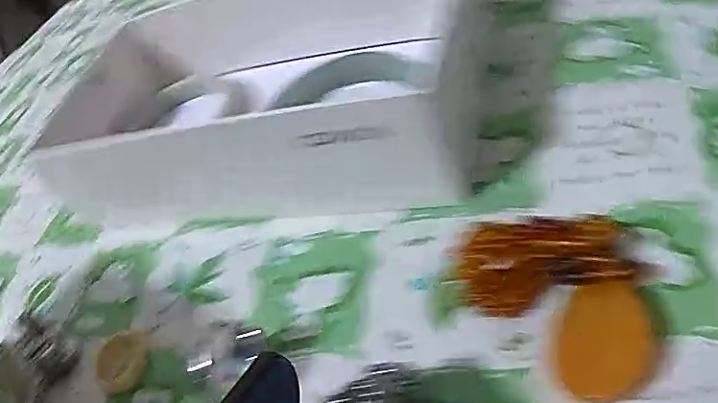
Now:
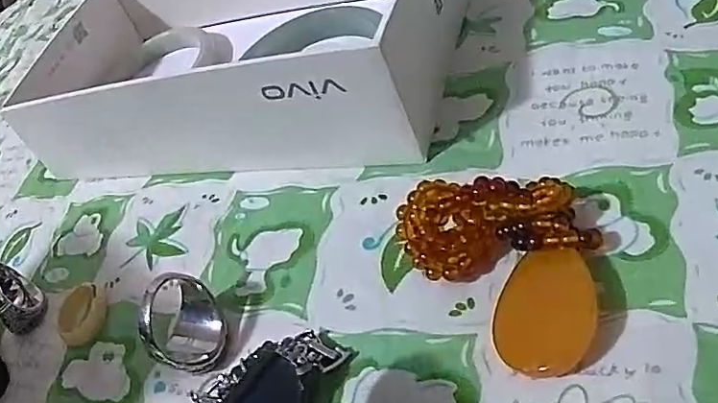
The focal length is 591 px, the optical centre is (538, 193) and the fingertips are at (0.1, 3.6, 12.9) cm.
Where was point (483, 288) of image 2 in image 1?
[536, 323]
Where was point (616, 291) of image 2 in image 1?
[664, 319]
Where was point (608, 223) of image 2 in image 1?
[650, 255]
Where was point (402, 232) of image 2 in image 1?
[451, 273]
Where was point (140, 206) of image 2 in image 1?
[176, 253]
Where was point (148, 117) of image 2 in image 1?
[179, 164]
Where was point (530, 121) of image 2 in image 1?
[565, 160]
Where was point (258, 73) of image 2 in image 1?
[295, 121]
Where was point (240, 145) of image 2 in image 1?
[274, 190]
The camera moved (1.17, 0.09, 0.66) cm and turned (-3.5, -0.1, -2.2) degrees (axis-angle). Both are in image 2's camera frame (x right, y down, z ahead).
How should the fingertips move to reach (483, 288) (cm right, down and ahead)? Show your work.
In image 1: (536, 323)
Lens distortion: small
Without the rotation = (536, 323) rotated by (3.5, 0.1, 2.2) degrees = (533, 285)
Shift in x = 533 − 483 = 50 px
Pixels from centre = 533 − 538 = -5 px
Depth = (focal length × move right − pixels from centre × move ahead) ÷ shift = (591 × 1.17 − (-5) × 0.66) ÷ 50 = (691.47 − (-3.3)) ÷ 50 = 694.77 ÷ 50 = 13.9 cm
Right of the camera = (x − centre x) × depth ÷ focal length = (483 − 538) × 13.9 ÷ 591 = -1.3 cm
Down from the camera = (y − centre y) × depth ÷ focal length = (288 − 193) × 13.9 ÷ 591 = 2.2 cm
From the fingertips = (right, down, depth) − fingertips = (-1.3, 2.2, 13.9) − (0.1, 3.6, 12.9) = (-1.4, -1.4, 1.0) cm
Between the fingers? maybe
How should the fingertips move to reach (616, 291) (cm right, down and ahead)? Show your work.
In image 1: (664, 319)
Lens distortion: small
Without the rotation = (664, 319) rotated by (3.5, 0.1, 2.2) degrees = (659, 286)
Shift in x = 659 − 616 = 43 px
Pixels from centre = 659 − 538 = 121 px
Depth = (focal length × move right − pixels from centre × move ahead) ÷ shift = (591 × 1.17 − 121 × 0.66) ÷ 43 = (691.47 − 79.86) ÷ 43 = 611.61 ÷ 43 = 14.2 cm
Right of the camera = (x − centre x) × depth ÷ focal length = (616 − 538) × 14.2 ÷ 591 = 1.9 cm
Down from the camera = (y − centre y) × depth ÷ focal length = (291 − 193) × 14.2 ÷ 591 = 2.4 cm
From the fingertips = (right, down, depth) − fingertips = (1.9, 2.4, 14.2) − (0.1, 3.6, 12.9) = (1.8, -1.2, 1.3) cm
Between the fingers? no
